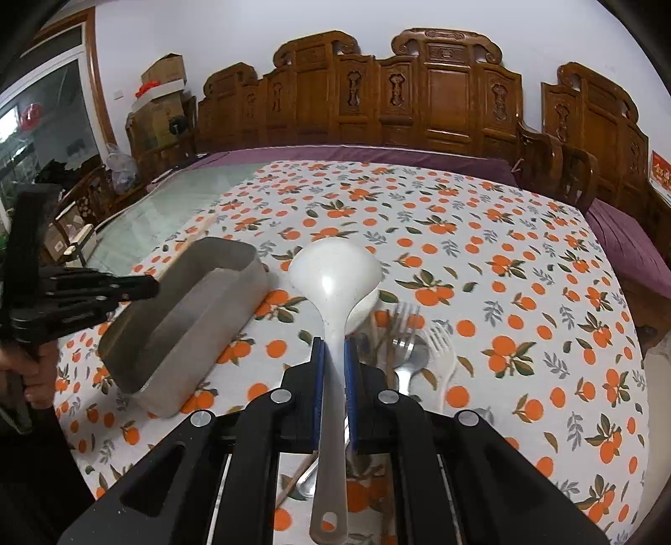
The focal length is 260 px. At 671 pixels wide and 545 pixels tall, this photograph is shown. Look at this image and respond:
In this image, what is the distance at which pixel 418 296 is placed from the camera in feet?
0.879

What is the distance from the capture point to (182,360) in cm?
19.2

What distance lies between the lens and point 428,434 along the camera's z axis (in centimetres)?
6.0

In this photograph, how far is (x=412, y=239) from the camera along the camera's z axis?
1.124 feet

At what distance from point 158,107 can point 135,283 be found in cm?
204.1

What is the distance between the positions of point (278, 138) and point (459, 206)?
1298 mm

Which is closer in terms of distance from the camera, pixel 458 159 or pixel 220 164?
pixel 458 159

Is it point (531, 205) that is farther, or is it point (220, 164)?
point (220, 164)

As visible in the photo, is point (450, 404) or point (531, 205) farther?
point (531, 205)

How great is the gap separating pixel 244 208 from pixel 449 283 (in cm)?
40.5

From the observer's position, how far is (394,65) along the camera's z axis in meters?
0.869

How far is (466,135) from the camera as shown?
35.40 inches

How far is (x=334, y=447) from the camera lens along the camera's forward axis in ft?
0.295

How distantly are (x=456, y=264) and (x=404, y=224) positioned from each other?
10.9 cm

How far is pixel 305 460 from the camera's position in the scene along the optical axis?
0.530 ft

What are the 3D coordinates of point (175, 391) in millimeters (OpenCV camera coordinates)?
(-144, 98, 187)

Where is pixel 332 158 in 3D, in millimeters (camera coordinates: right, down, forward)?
(-5, -526, 1001)
